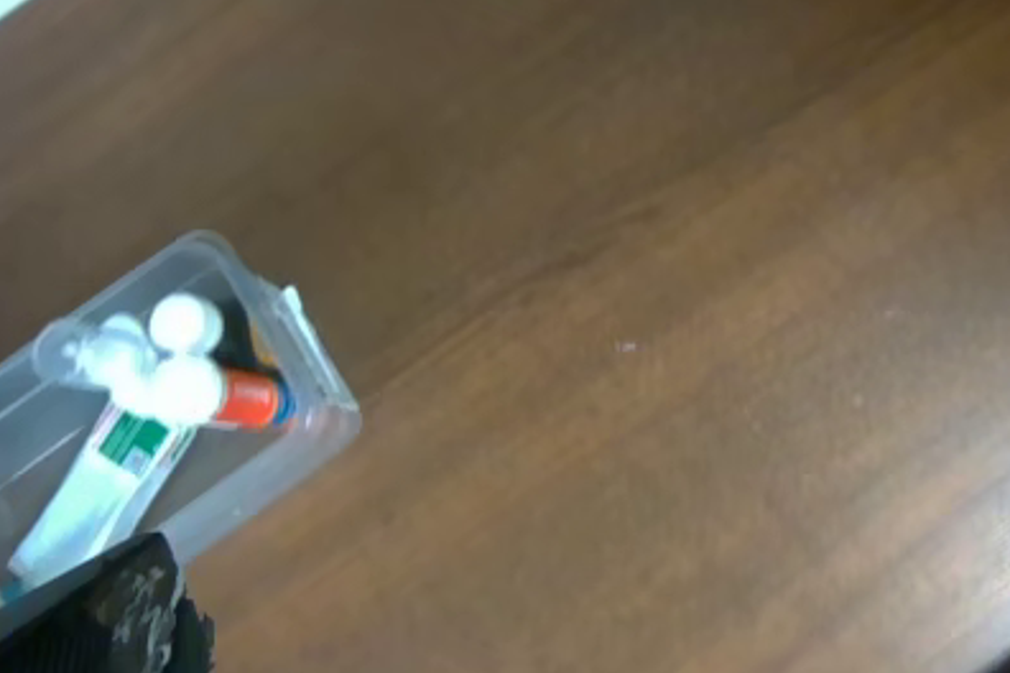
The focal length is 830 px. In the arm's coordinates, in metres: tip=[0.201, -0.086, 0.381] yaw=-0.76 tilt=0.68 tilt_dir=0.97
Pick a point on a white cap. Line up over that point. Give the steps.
White cap: pixel (184, 322)
Spot straight below the gripper: (670, 505)
Gap right in the picture ≈ -0.238 m
Gap up in the picture ≈ 0.089 m
Picture right, in the arm's axes = (cos(yaw), sin(yaw)) = (cos(-0.76), sin(-0.76)) = (0.725, -0.689)
Picture up, in the arm's axes = (-sin(yaw), cos(yaw)) = (0.689, 0.725)
Move = gap right × picture right + gap up × picture up = -0.238 × (0.725, -0.689) + 0.089 × (0.689, 0.725) = (-0.111, 0.229) m
Target = tip + move = (0.201, -0.086) + (-0.111, 0.229) = (0.090, 0.143) m
Distance to move = √((-0.111)² + 0.229²) = 0.254 m
Lined up before the move (within 0.02 m)? 0.254 ≥ 0.02, so no
